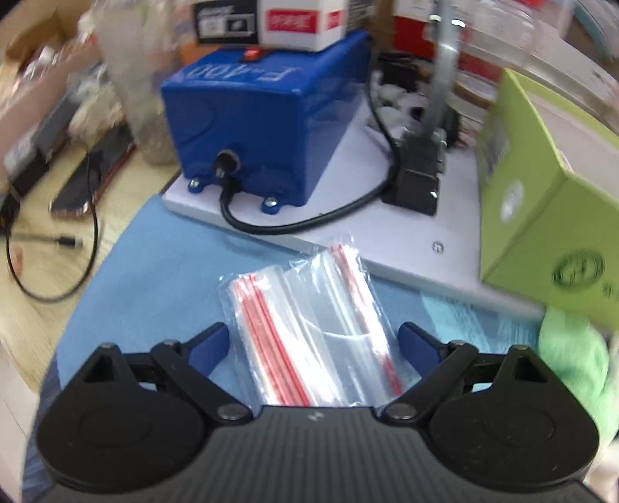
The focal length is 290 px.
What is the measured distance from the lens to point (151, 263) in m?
0.17

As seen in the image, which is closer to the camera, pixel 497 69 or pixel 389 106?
pixel 497 69

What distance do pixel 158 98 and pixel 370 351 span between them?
24.3 cm

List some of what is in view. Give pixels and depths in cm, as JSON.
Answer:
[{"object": "blue machine housing", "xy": [266, 120], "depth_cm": 13.4}]

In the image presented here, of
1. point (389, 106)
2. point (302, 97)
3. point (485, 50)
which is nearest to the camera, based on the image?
point (302, 97)

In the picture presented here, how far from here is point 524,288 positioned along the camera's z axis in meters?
0.14

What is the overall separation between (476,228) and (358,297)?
3.91 inches

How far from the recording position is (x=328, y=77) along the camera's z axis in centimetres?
14.5

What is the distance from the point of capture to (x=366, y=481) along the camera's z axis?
39 millimetres

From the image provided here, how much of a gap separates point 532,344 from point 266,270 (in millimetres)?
177

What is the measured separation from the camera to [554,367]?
119mm

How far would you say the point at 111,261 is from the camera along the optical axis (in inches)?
6.77

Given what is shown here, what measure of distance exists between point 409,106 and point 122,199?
0.970 ft

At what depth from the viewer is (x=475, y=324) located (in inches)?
6.13

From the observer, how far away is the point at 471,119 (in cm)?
21.9

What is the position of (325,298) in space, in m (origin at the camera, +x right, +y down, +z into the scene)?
(0.004, 0.021, 0.149)

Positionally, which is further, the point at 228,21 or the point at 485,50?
the point at 485,50

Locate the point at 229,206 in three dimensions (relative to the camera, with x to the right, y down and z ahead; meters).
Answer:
(-0.058, -0.033, 0.180)
